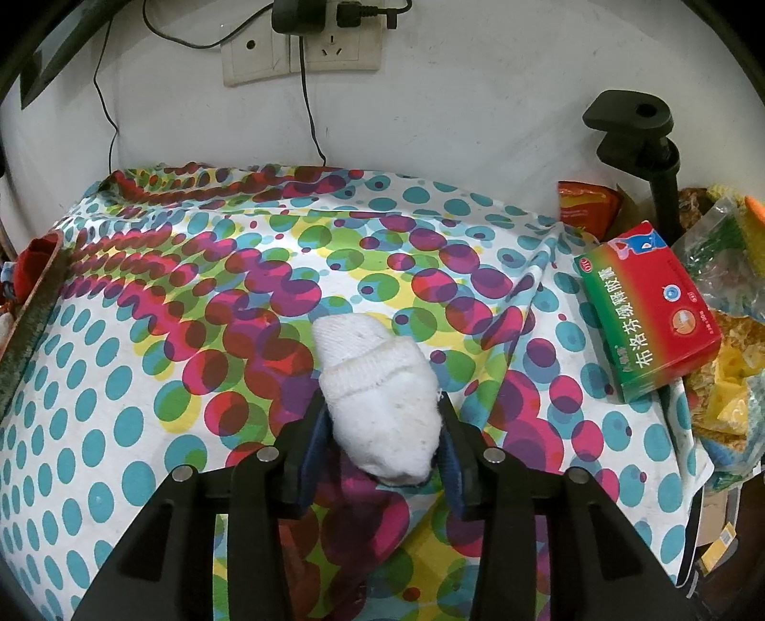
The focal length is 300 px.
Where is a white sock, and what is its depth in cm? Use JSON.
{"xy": [378, 382], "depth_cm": 9.7}
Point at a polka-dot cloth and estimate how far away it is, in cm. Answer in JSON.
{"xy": [171, 354], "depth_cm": 13.9}
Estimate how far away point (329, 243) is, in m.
0.204
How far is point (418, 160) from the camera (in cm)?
25.4
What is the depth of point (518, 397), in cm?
13.4
